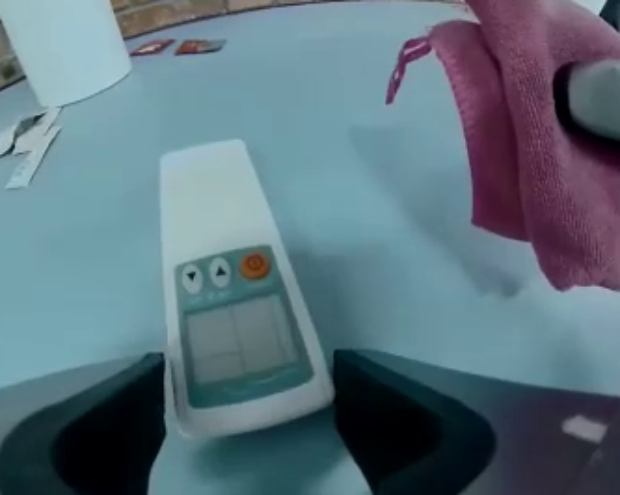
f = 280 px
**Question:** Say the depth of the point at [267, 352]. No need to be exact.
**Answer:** 9 centimetres.

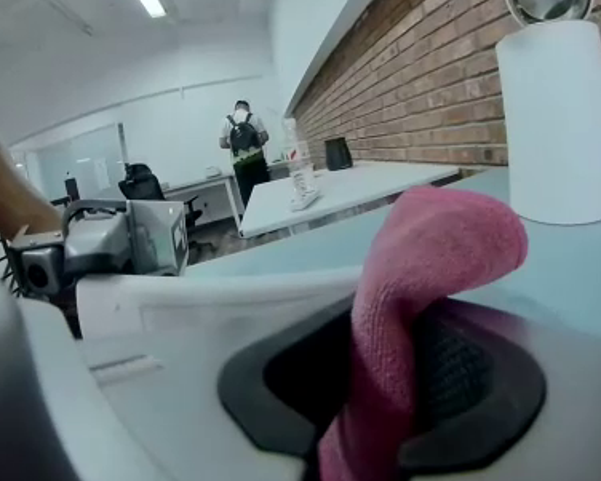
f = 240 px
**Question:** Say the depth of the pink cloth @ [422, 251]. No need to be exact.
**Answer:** 8 centimetres.

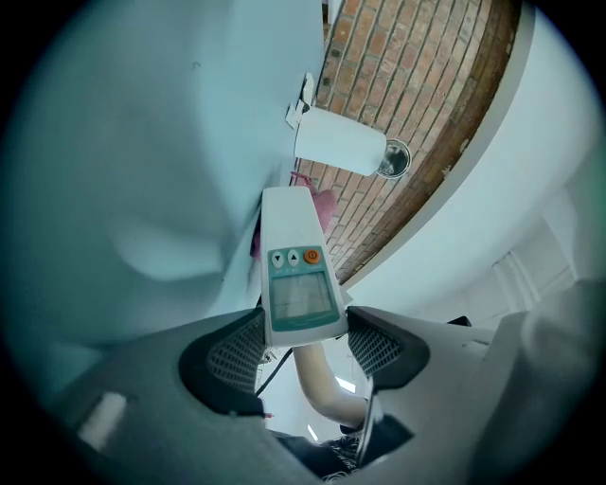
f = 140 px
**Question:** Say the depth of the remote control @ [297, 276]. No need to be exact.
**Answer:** 10 centimetres.

